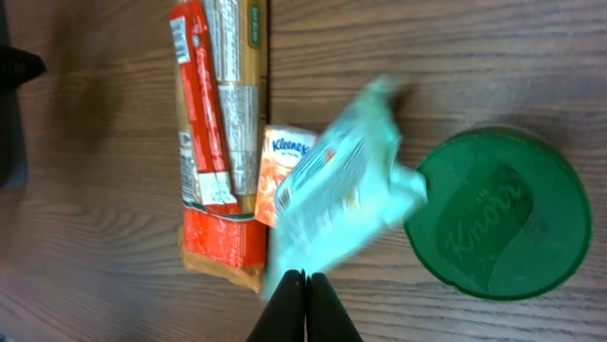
Operator: Tell me how far it is between point (63, 117) and point (29, 108). In centimetres, please. Roughly is fine.
Robot: 9
Operator: What distance is point (29, 108) from the camera at (centimetres)? Roughly is fine.
Robot: 49
Operator: Distance from camera to point (10, 181) minus distance to point (496, 330): what is it (centimetres)? Roughly is fine.
Robot: 30
Operator: If you measured from the camera, would point (533, 178) or point (63, 117) be closer?
Robot: point (533, 178)
